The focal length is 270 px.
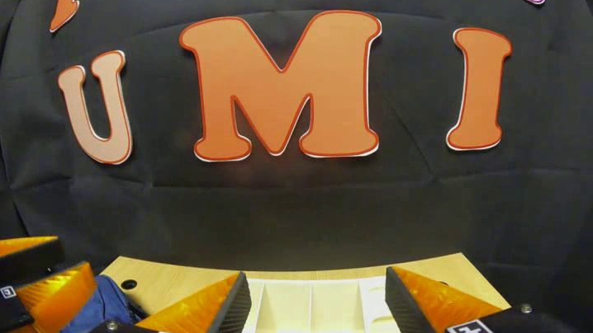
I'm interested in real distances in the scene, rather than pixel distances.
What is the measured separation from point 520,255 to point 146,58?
111.9 cm

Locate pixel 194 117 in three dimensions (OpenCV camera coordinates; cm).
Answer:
(-18.5, -10.4, 46.5)

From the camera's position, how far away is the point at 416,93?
0.42 m

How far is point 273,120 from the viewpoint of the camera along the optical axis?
45.1 centimetres

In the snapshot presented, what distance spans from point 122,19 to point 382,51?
1.679 feet

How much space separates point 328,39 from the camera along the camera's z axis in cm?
38.9

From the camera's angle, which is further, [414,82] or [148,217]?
[148,217]

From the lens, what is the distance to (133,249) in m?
0.62

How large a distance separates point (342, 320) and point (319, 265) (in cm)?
21.6

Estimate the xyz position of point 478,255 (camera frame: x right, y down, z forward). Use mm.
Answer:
(486, 260, 569)

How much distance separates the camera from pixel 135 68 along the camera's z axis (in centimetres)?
43.2

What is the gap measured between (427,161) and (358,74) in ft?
0.73

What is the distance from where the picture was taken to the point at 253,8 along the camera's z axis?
378 mm

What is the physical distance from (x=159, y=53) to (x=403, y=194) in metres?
0.56

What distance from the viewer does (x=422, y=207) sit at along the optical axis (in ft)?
1.69

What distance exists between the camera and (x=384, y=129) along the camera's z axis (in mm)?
450

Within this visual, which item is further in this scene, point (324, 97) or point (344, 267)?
point (344, 267)

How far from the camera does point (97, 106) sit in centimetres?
47.3

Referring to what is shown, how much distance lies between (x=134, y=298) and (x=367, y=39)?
2.649ft

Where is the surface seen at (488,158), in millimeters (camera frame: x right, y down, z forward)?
(395, -25, 460)
